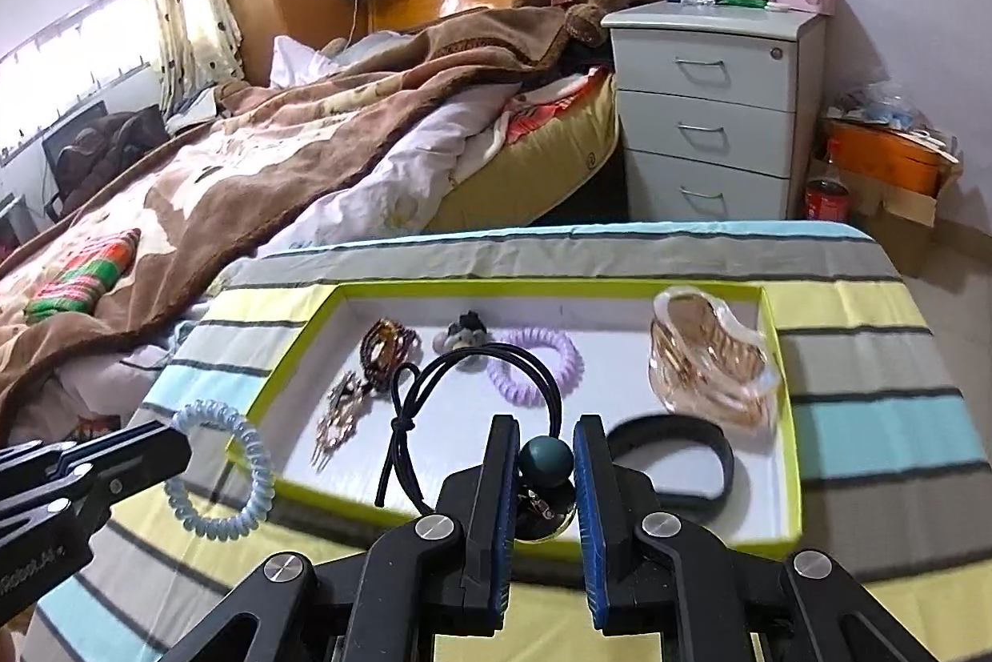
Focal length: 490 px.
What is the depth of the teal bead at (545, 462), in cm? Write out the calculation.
True size ≈ 1.2 cm
Opposite edges: (541, 436), (549, 488)
Size in the image = √((549 − 541)² + (488 − 436)²) = 53 px
Depth = focal length × true size / size in the image = 490 × 1.2 / 53 = 11.1 cm
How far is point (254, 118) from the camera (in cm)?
132.9
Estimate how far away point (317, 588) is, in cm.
6.4
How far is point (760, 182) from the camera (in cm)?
89.7
